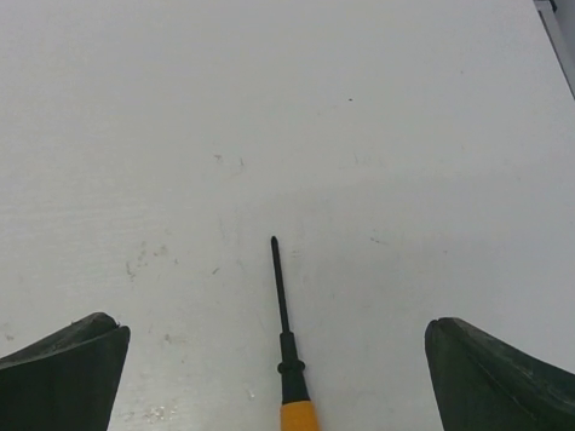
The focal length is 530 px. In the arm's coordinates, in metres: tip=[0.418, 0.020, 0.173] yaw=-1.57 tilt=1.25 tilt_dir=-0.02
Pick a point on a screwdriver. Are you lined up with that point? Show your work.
Screwdriver: at (300, 429)
Going straight down, the gripper lands at: (261, 396)
Offset right in the image ≈ 0.021 m
Offset up in the image ≈ -0.019 m
Image right, in the arm's axes = (cos(yaw), sin(yaw)) = (cos(-1.57), sin(-1.57)) = (0.001, -1.000)
Image up, in the arm's axes = (-sin(yaw), cos(yaw)) = (1.000, 0.001)
Move = offset right × image right + offset up × image up = 0.021 × (0.001, -1.000) + (-0.019) × (1.000, 0.001) = (-0.019, -0.021) m
Goal = tip + move = (0.418, 0.020) + (-0.019, -0.021) = (0.399, -0.001) m
Distance to move = √((-0.019)² + (-0.021)²) = 0.028 m
Lined up (within 0.02 m)? 0.028 ≥ 0.02, so no
